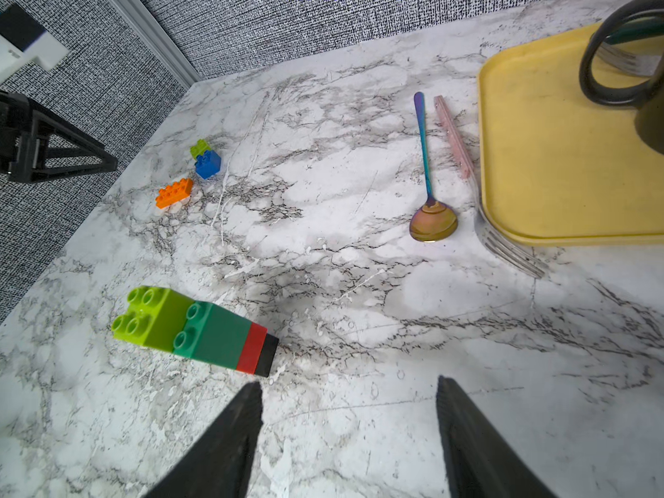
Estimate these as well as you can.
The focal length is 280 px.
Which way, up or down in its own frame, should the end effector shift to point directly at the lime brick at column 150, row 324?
down
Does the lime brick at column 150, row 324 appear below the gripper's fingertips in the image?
no
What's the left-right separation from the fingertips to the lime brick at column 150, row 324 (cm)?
left 11.5 cm
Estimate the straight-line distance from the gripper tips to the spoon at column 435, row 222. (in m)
0.166 m
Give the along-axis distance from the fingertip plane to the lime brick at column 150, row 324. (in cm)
6.1 cm
